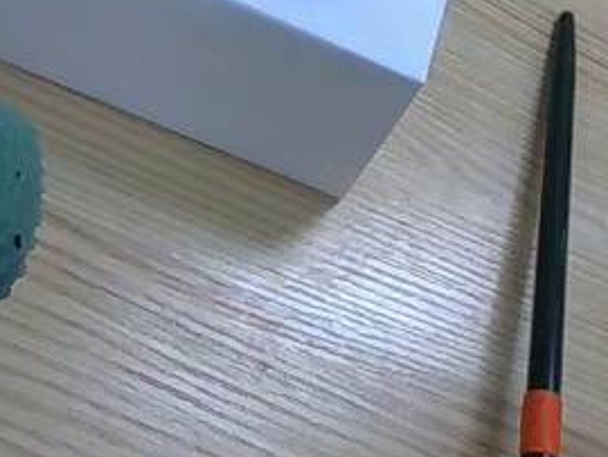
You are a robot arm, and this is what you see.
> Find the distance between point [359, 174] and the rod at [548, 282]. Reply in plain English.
The real-world distance between point [359, 174] and the rod at [548, 282] is approximately 78 mm.
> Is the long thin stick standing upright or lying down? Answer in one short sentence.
It is lying down on the wood-grain surface.
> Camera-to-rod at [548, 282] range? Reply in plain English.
The camera is separated from the rod at [548, 282] by 310 mm.
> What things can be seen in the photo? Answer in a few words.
White box-like block, dark stick, green rounded object, wood-grain surface
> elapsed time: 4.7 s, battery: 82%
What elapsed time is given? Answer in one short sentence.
The elapsed time is 4.7 s.
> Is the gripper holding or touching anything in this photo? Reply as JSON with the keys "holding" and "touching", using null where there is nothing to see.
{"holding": null, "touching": null}
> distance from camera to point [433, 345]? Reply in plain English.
Along the camera's viewing axis, point [433, 345] is 310 mm out.
